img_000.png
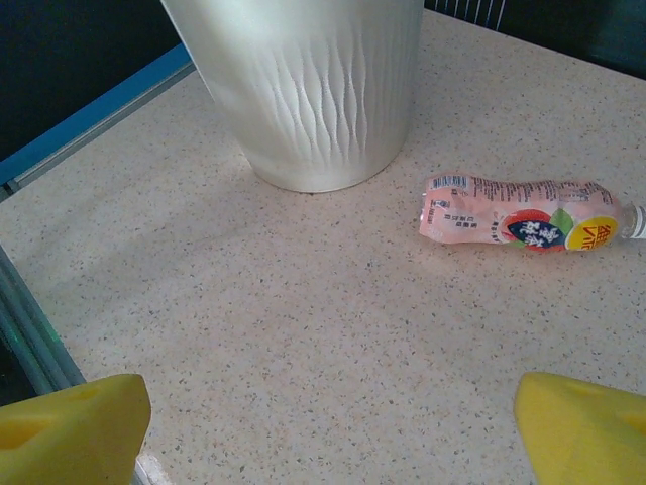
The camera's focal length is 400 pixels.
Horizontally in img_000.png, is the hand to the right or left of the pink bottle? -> Left
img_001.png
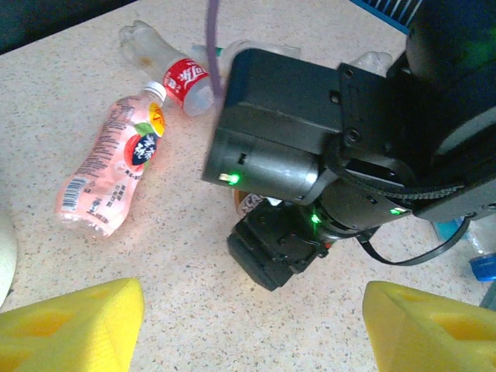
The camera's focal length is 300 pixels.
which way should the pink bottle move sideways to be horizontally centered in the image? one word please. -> Right
